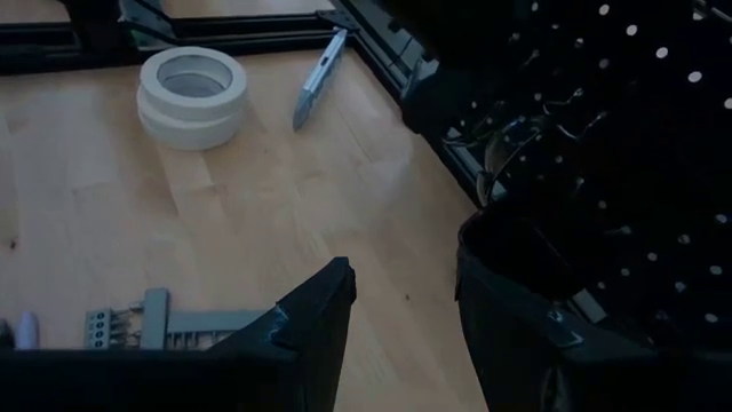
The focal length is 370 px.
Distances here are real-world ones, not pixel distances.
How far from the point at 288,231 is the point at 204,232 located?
8.5 cm

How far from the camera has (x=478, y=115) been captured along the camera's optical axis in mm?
478

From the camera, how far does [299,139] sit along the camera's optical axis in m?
0.49

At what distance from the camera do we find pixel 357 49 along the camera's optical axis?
63.7cm

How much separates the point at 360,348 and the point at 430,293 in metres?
0.10

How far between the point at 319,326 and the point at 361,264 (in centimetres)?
33.2

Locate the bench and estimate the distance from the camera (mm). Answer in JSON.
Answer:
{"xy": [230, 230], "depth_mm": 387}

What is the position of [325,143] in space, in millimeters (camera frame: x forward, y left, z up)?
(494, 59, 85)

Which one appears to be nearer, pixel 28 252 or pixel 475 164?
pixel 28 252

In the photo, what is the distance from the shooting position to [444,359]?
0.36 metres

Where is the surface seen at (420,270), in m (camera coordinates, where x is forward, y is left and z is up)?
(0.414, -0.057, -0.070)

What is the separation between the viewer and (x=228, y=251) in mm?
373

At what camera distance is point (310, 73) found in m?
0.57

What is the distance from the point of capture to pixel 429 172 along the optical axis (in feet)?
1.67

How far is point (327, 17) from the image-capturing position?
645mm

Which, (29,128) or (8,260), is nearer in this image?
(8,260)

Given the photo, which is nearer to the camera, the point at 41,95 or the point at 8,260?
the point at 8,260

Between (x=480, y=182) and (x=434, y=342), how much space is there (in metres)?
0.21
